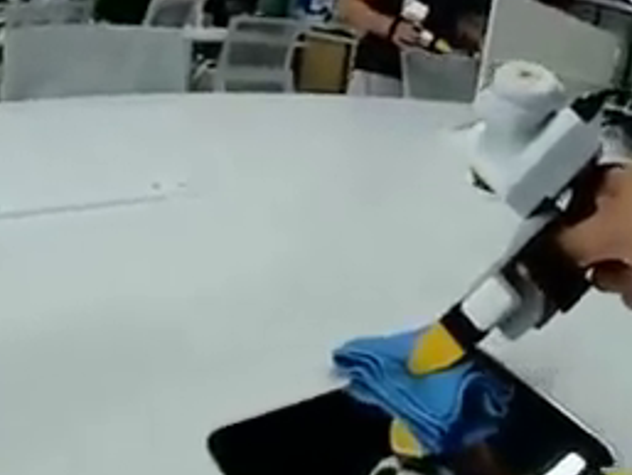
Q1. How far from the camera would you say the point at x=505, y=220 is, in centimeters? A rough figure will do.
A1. 72cm

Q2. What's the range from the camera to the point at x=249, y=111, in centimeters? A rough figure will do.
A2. 114cm

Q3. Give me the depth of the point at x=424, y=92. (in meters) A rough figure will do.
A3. 1.77m

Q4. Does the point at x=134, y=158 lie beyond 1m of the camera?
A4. no

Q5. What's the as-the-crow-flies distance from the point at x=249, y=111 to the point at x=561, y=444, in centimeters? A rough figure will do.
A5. 99cm

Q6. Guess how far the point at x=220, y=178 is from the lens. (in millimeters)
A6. 719mm

